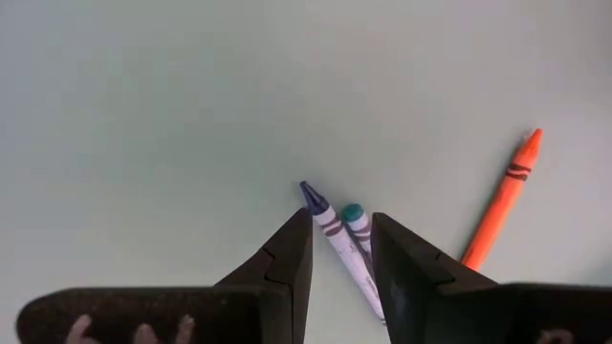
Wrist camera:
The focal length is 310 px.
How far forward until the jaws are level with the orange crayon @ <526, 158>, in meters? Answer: roughly 0.043 meters
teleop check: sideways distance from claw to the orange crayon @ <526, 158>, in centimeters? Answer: right: 9.5 centimeters
